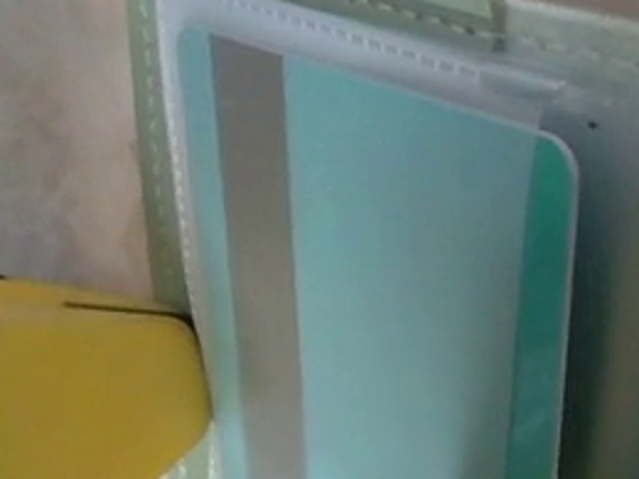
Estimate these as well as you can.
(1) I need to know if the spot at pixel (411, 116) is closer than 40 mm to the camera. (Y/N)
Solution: N.
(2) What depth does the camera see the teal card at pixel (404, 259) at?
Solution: 98 mm.
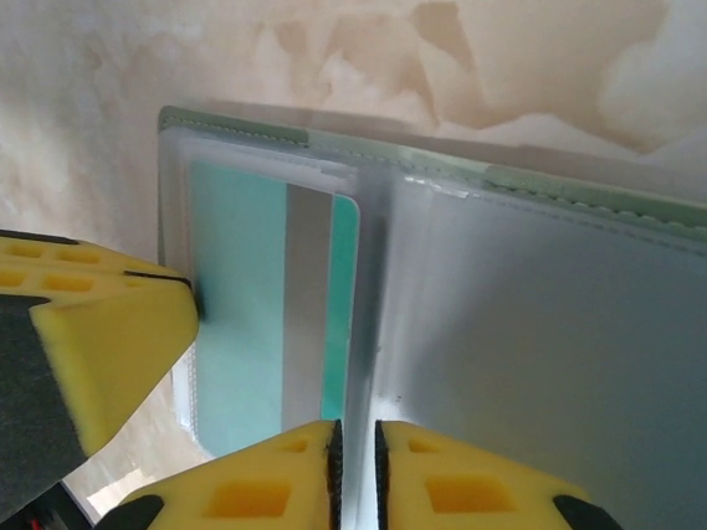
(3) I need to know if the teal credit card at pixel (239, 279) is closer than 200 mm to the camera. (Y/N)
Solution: Y.
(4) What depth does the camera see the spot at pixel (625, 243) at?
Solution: 70 mm.
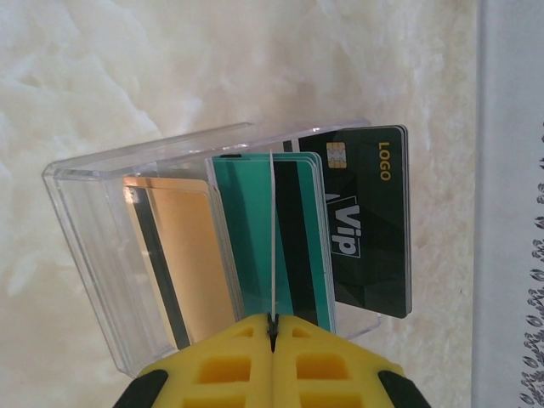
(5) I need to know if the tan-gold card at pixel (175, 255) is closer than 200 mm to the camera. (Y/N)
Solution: Y.
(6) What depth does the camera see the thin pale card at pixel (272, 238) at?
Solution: 132 mm.
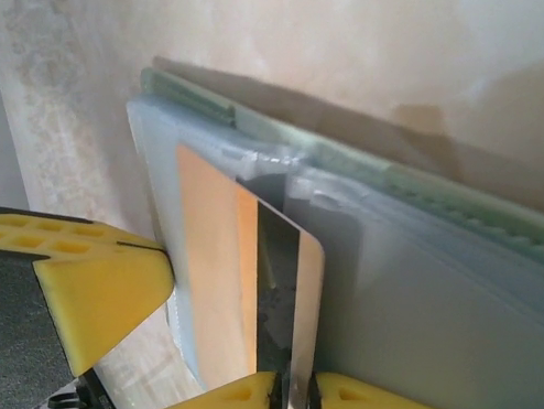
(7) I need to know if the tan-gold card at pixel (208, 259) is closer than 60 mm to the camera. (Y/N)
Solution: N.
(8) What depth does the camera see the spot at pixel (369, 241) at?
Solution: 73 mm.
